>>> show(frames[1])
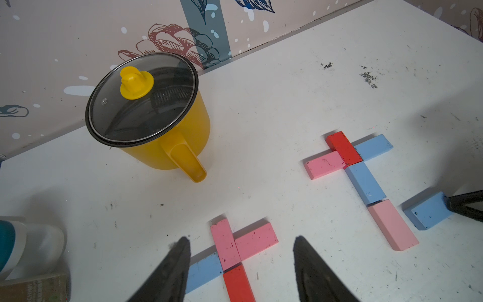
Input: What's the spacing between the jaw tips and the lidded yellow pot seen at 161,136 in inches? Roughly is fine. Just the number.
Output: 7
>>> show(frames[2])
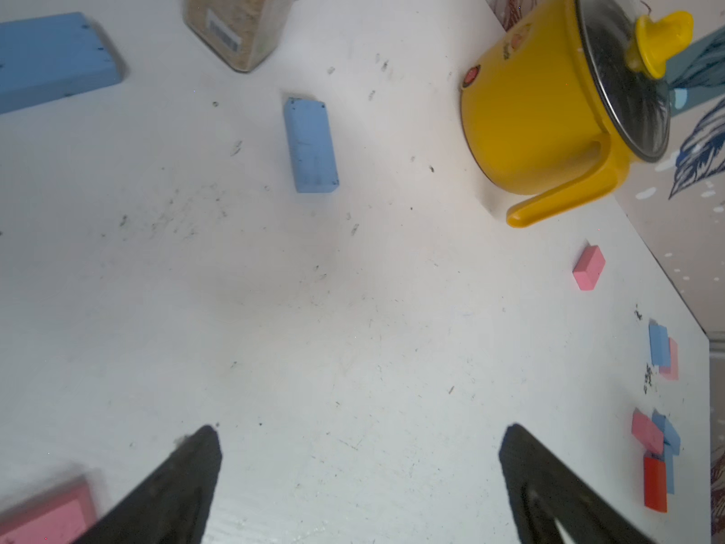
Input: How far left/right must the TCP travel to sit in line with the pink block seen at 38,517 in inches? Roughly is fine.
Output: left 5
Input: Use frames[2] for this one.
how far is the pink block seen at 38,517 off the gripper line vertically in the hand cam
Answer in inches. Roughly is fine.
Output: down 2
